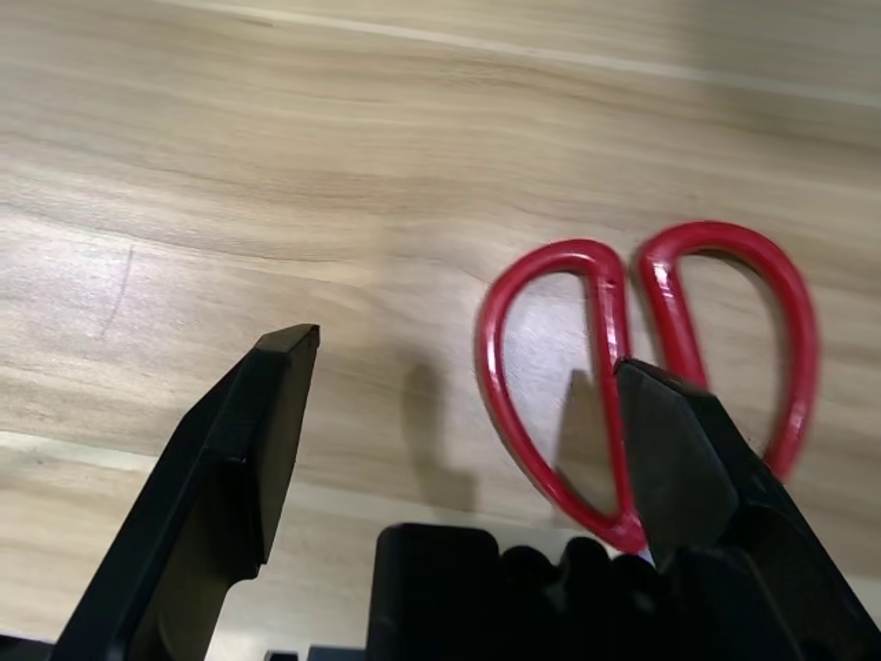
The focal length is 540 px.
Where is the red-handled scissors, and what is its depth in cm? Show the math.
Pixel: (582, 258)
Edges: (546, 246), (565, 511)
Span in the image = √((565 − 546)² + (511 − 246)²) = 266 px
Actual span ≈ 6.7 cm
Depth = focal length × actual span / span in the image = 540 × 6.7 / 266 = 13.6 cm
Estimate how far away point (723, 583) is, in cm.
6.1
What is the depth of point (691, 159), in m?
0.14
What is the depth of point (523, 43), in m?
0.15
